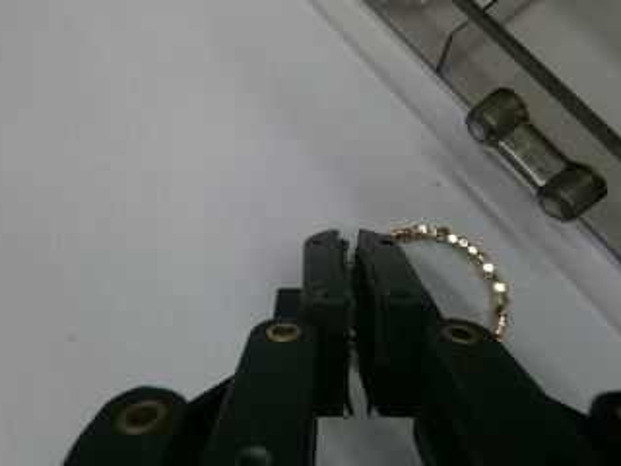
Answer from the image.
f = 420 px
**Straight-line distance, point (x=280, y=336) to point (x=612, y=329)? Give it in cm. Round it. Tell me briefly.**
The 3D distance between point (x=280, y=336) and point (x=612, y=329) comes to 9 centimetres.

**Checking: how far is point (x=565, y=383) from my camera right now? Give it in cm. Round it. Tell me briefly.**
The depth of point (x=565, y=383) is 10 centimetres.

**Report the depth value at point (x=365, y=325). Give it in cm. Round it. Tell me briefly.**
Point (x=365, y=325) sits 8 centimetres from the camera.

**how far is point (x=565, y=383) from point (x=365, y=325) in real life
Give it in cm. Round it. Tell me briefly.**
In the real scene, point (x=365, y=325) and point (x=565, y=383) are separated by 6 centimetres, point to point.

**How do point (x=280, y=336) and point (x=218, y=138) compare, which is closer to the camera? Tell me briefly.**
Between point (x=280, y=336) and point (x=218, y=138), the one more in the foreground is point (x=280, y=336).

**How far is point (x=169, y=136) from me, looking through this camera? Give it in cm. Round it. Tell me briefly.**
Seen from the camera, point (x=169, y=136) lies at a depth of 12 centimetres.

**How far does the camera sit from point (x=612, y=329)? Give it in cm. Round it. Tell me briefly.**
The depth of point (x=612, y=329) is 10 centimetres.

